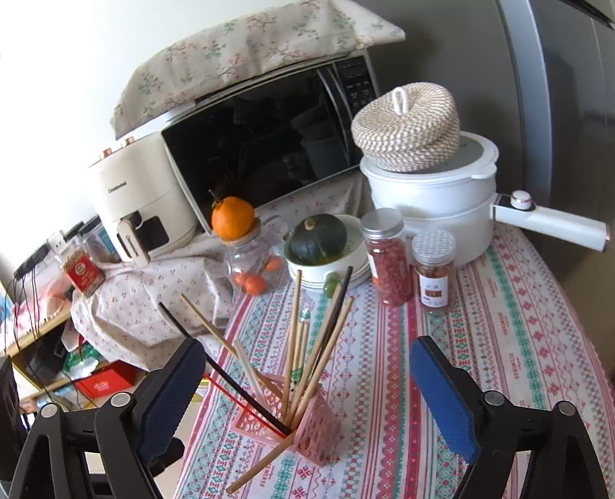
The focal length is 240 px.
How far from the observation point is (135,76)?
0.364 meters

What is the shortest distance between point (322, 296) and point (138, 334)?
0.514 m

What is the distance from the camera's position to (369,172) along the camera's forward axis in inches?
16.50

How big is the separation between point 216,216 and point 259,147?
17.2 centimetres

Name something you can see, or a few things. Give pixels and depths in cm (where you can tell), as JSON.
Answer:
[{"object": "green squash", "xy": [319, 240], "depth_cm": 47.1}, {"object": "tilted chopstick", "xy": [261, 466]}, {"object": "holder", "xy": [304, 426], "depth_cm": 22.6}, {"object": "white pot", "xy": [434, 200], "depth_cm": 36.1}]

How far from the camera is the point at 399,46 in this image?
57.2 cm

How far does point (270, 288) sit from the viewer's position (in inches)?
22.17

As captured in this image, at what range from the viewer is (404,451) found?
25.2 cm

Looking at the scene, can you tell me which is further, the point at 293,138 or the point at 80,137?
the point at 80,137

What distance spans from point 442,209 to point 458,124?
13.4cm

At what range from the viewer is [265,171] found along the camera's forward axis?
0.568 m

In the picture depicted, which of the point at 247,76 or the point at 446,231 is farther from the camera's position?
the point at 247,76

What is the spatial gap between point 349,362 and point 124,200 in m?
0.579

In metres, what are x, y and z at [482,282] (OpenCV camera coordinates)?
(0.283, 0.040, 0.400)

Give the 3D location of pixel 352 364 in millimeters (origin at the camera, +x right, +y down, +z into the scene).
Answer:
(61, 150, 376)

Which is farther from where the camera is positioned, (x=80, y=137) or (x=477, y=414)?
(x=80, y=137)

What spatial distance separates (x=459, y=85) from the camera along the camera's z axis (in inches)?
18.88

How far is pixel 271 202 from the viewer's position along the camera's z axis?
61.2 cm
